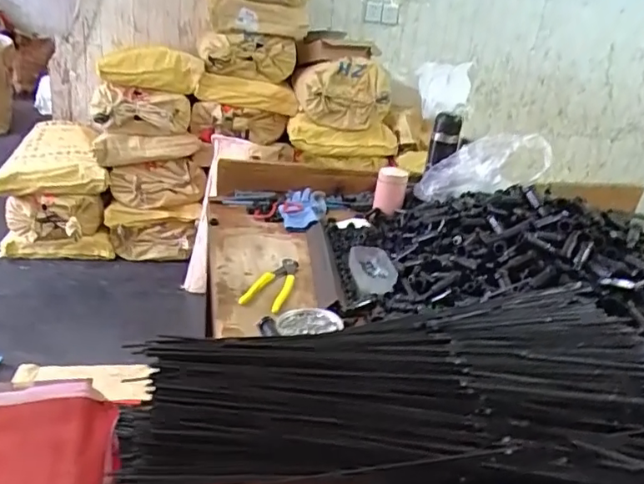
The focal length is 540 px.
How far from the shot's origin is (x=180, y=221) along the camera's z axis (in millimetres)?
2332

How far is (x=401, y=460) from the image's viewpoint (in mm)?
484

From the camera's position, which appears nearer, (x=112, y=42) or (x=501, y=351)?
(x=501, y=351)

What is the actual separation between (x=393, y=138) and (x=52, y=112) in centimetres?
161.9

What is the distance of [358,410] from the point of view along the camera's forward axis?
0.516m

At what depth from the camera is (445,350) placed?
55.9cm

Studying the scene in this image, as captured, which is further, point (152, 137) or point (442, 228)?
point (152, 137)

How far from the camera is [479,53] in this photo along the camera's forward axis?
2.591 metres

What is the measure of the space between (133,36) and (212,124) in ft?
2.022

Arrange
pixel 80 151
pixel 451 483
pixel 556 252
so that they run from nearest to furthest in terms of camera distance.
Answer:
pixel 451 483 < pixel 556 252 < pixel 80 151

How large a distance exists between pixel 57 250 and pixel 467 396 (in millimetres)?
2098

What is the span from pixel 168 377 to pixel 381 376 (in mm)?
207

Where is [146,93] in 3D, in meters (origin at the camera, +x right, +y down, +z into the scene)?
(-0.670, -0.568, 2.077)

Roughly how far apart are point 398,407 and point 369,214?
706mm

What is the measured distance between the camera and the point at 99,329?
2007 millimetres

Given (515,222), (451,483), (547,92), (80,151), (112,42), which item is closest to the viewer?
(451,483)

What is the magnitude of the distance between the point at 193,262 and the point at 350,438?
1811 millimetres

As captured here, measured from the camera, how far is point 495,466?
1.596 feet

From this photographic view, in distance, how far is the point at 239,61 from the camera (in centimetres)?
220.5

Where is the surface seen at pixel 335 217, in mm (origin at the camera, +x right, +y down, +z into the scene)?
(29, -53, 1162)

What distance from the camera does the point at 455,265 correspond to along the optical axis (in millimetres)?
851

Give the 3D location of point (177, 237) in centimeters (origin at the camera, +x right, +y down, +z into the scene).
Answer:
(-62.2, -2.0, 233.8)

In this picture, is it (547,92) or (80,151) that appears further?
(547,92)
